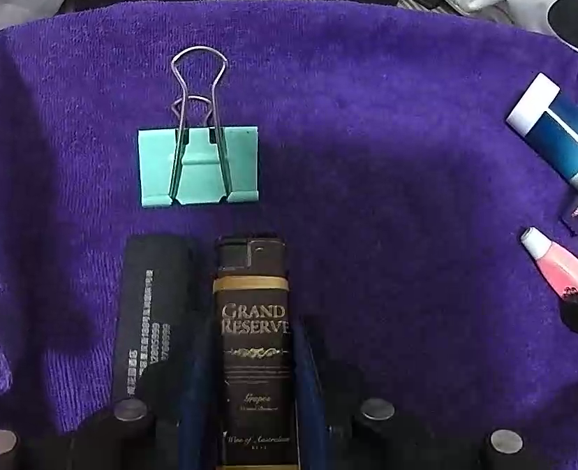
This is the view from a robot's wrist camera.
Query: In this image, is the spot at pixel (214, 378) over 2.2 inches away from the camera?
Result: Yes
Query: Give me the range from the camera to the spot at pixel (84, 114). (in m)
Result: Depth: 0.148 metres.
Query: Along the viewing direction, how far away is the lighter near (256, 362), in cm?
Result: 11.4 centimetres.
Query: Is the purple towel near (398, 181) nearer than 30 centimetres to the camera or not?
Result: Yes
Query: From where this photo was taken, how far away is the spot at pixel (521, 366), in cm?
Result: Estimated at 14.3 centimetres.
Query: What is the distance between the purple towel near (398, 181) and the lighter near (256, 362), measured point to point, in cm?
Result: About 9.8 centimetres.
